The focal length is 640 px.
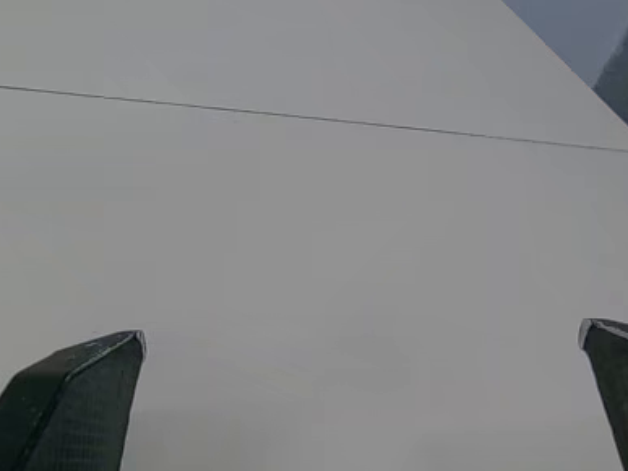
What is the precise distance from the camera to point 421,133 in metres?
0.275

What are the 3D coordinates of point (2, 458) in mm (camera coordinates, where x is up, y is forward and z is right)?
(-22, 61, -31)

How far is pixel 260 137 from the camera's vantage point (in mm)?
243

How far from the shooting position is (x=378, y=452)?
5.49 inches

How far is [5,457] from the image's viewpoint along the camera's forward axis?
0.062 m

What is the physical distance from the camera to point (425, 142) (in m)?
0.271

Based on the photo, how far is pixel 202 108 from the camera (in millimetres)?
248

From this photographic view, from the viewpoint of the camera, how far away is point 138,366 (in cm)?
10.1

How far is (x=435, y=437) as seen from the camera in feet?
0.473

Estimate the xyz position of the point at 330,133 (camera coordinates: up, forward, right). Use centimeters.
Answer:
(4.0, 25.6, 0.6)

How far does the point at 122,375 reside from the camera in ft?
0.305

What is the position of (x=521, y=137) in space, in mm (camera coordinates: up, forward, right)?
(45, 297, 95)
